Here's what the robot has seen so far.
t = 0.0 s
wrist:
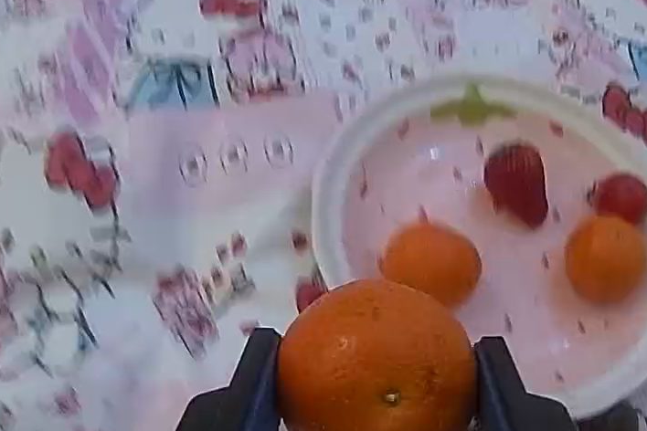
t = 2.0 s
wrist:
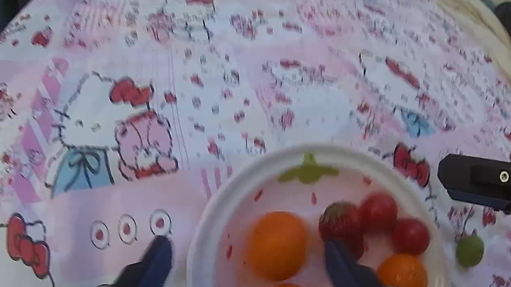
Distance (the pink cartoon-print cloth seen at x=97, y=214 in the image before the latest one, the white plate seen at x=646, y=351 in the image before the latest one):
10.7 inches
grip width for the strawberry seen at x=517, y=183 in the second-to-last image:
1.3 inches
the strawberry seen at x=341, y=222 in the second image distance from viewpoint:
6.3 inches
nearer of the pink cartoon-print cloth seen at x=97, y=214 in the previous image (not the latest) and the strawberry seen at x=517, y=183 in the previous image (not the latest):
the pink cartoon-print cloth
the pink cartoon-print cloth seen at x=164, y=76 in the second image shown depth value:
8.5 inches
